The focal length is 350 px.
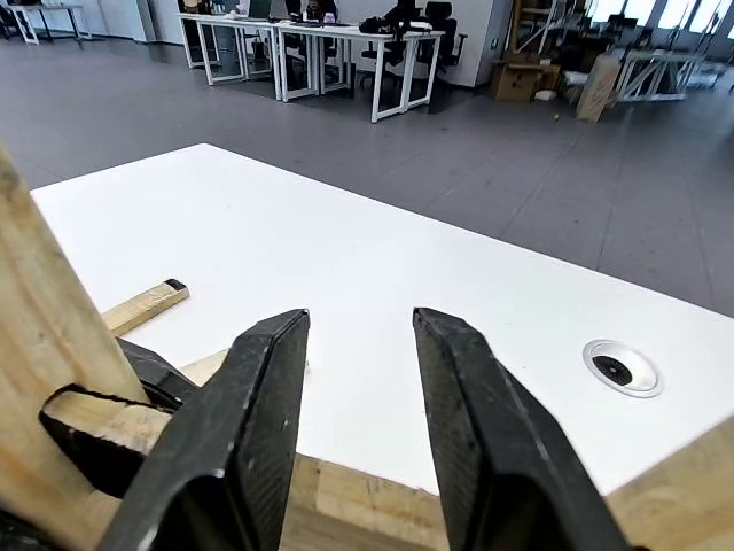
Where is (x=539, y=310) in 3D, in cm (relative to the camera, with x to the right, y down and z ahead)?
(15.6, 1.2, 31.1)

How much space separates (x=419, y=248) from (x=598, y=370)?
0.197 metres

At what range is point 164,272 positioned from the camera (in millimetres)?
341

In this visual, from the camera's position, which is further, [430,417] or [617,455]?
[617,455]

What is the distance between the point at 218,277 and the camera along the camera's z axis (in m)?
0.336

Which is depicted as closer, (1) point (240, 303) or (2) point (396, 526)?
(2) point (396, 526)

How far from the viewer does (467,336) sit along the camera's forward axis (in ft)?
0.242

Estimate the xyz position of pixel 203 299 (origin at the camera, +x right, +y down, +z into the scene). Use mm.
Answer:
(-144, 2, 311)

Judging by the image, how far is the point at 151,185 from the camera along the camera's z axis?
19.19 inches

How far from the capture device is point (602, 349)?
0.914 feet

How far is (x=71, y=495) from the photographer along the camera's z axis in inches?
3.36

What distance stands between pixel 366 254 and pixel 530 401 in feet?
1.045

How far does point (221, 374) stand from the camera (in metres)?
0.065

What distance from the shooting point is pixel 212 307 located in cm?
30.4

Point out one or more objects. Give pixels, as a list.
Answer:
- round cable grommet (619, 369)

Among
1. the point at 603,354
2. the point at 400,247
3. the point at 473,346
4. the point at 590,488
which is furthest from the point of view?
the point at 400,247

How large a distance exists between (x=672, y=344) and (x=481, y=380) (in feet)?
1.051

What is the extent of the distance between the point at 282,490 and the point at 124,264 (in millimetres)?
365
